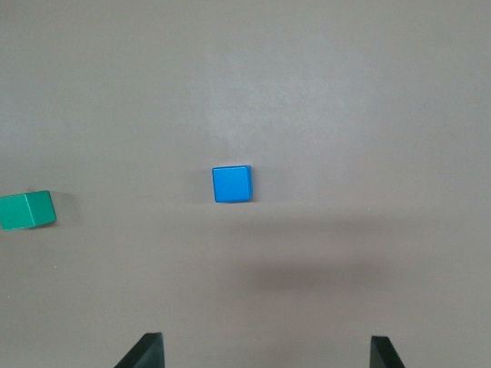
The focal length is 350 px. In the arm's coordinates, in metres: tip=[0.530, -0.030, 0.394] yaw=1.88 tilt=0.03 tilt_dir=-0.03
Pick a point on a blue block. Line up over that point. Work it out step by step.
Blue block: pixel (233, 181)
Going straight down, the gripper lands at: (286, 216)
Gap right in the picture ~ -0.074 m
Gap up in the picture ~ 0.058 m
Picture right, in the arm's axes = (cos(yaw), sin(yaw)) = (cos(1.88), sin(1.88)) = (-0.304, 0.953)
Picture up, in the arm's axes = (-sin(yaw), cos(yaw)) = (-0.953, -0.304)
Move = gap right * picture right + gap up * picture up = -0.074 * (-0.304, 0.953) + 0.058 * (-0.953, -0.304) = (-0.033, -0.088) m
Goal = tip + move = (0.530, -0.030) + (-0.033, -0.088) = (0.497, -0.118) m
Length of the move = sqrt((-0.033)**2 + (-0.088)**2) = 0.094 m
Lined up to begin with (within 0.02 m)? 0.094 >= 0.02, so no
